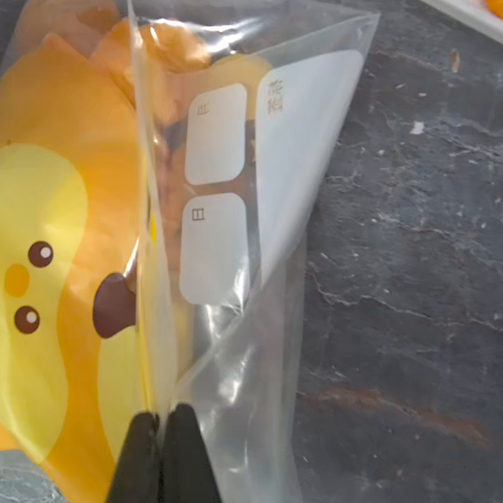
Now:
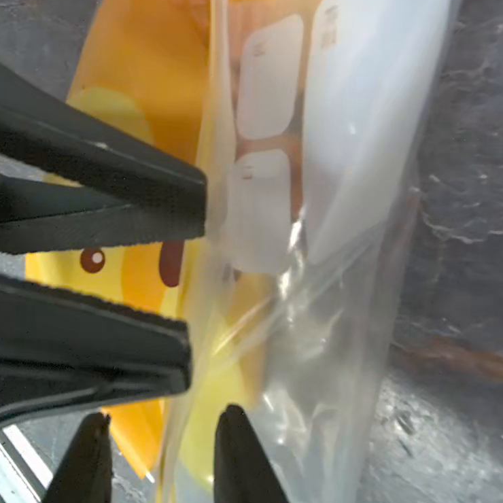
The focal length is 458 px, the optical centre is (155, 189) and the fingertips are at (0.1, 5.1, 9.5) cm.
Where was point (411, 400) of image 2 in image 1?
[312, 440]
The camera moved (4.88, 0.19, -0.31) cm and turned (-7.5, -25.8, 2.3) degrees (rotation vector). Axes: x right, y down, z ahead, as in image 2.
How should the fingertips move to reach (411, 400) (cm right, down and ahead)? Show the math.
Match in image 1: (312, 440)
Lens distortion: small
Corrected for the turn = (312, 440) rotated by (7.5, 25.8, -2.3) degrees = (596, 419)
Shift in x = 596 - 411 = 185 px
Pixels from centre = 596 - 155 = 441 px
Depth = (focal length * move right - pixels from centre * move ahead) / shift = (458 * 4.88 - 441 * (-0.31)) / 185 = (2235.04 - (-136.71)) / 185 = 2371.75 / 185 = 12.8 cm
Right of the camera: about 7.1 cm
Down from the camera: about 5.6 cm
From the fingertips = (right, down, depth) - fingertips = (7.1, 5.6, 12.8) - (0.1, 5.1, 9.5) = (7.0, 0.5, 3.3) cm
Would the fingertips close on that exact spot? no
